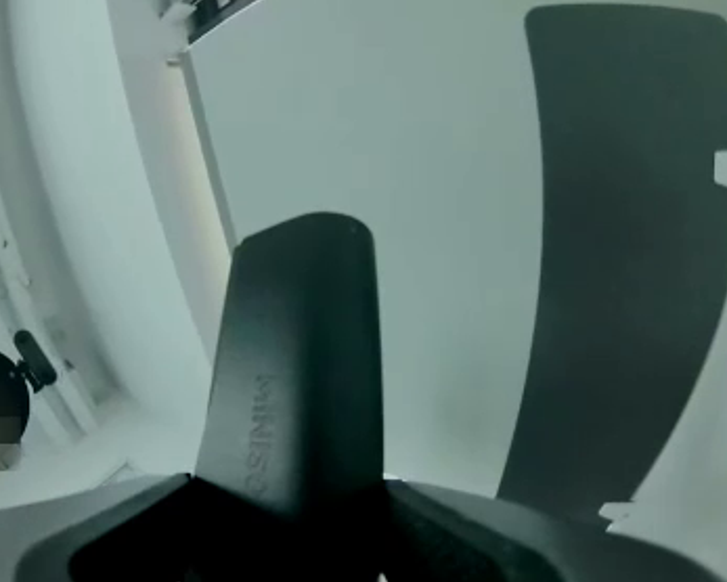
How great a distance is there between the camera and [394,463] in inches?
35.79

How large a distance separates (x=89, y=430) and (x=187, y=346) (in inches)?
47.79

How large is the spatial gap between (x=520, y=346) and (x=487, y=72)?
494 millimetres

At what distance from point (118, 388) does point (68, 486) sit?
0.760 m

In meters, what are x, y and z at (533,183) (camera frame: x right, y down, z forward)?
(0.286, -0.179, 0.512)

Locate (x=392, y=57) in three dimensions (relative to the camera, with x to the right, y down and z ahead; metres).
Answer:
(0.069, -0.415, 0.513)

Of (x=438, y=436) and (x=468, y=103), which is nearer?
(x=468, y=103)

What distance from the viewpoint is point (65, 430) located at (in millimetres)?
1126

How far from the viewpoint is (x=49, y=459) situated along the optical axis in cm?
101.8

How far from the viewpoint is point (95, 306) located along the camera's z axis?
1207 millimetres

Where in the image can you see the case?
[288, 413]

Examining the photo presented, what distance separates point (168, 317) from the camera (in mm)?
854

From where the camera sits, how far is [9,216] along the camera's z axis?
3.032ft

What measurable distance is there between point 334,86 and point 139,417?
1766 millimetres

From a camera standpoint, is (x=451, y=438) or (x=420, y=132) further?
(x=451, y=438)

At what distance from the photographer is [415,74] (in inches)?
20.16

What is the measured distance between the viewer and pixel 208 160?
76.6cm

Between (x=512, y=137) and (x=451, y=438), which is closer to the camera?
(x=512, y=137)
